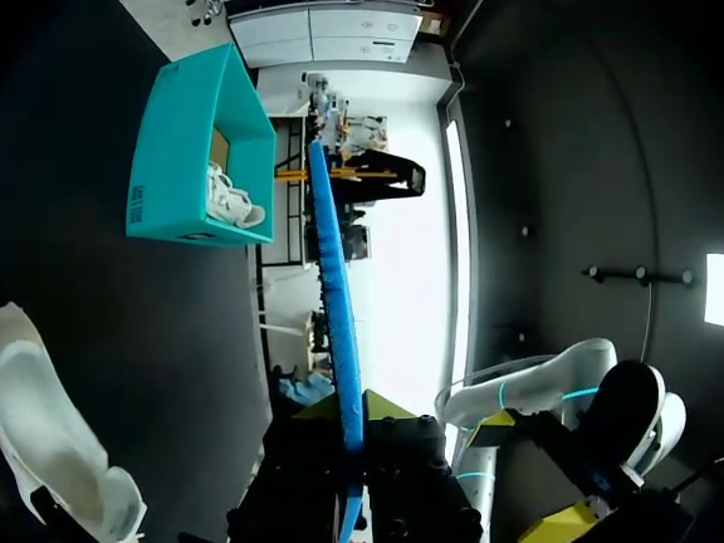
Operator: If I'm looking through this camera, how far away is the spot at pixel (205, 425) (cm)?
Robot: About 41 centimetres.
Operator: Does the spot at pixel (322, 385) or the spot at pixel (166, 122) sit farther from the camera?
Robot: The spot at pixel (322, 385) sits farther back.
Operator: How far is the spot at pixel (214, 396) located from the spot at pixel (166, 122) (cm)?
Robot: About 55 centimetres apart.
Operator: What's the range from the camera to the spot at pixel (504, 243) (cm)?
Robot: Close to 300 centimetres.
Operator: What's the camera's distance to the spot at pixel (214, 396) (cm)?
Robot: Close to 48 centimetres.
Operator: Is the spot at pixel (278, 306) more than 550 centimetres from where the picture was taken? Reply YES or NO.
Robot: NO
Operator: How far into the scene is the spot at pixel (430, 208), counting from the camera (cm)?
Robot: Approximately 327 centimetres.
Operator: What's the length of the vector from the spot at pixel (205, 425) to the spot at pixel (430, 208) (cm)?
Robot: Approximately 330 centimetres.
